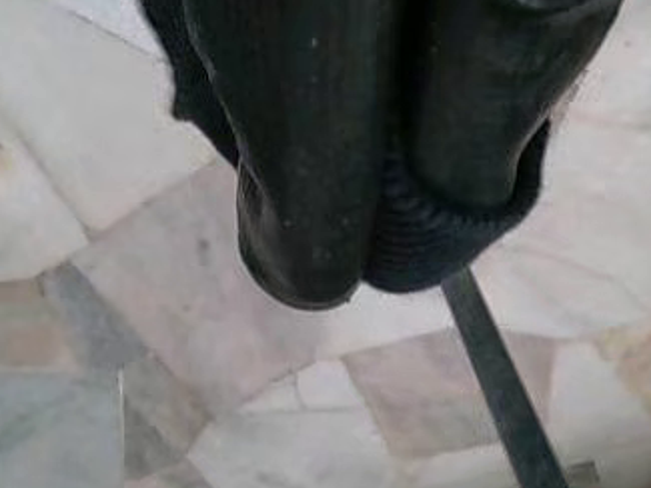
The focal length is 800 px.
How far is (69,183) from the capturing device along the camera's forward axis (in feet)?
2.739

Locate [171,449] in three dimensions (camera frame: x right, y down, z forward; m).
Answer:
(-0.209, 0.279, 1.071)

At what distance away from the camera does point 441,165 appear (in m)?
0.067

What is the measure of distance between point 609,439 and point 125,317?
29.16 inches

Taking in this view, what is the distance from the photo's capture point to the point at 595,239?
0.955 m

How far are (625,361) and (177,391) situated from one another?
0.610 metres

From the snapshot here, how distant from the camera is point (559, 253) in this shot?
960 mm

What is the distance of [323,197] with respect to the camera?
71mm

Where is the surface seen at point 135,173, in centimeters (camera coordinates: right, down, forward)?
(-19.6, -7.2, 83.7)

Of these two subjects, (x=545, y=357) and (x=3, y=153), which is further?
(x=545, y=357)

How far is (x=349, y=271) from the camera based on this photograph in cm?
8.3

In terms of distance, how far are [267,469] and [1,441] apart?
0.356m

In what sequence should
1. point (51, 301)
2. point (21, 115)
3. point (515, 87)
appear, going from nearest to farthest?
point (515, 87)
point (21, 115)
point (51, 301)

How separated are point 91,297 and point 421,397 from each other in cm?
45.4

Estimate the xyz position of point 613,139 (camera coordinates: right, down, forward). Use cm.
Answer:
(31.6, -11.5, 88.0)

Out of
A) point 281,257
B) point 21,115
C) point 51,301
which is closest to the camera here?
point 281,257

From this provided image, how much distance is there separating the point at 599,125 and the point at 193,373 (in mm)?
561

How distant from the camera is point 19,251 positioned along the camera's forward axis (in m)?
0.871

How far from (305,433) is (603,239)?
1.539 feet

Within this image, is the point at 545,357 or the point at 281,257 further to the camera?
the point at 545,357

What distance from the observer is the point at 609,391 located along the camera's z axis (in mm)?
1119

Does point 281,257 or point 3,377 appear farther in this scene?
point 3,377

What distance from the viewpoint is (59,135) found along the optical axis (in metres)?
0.805
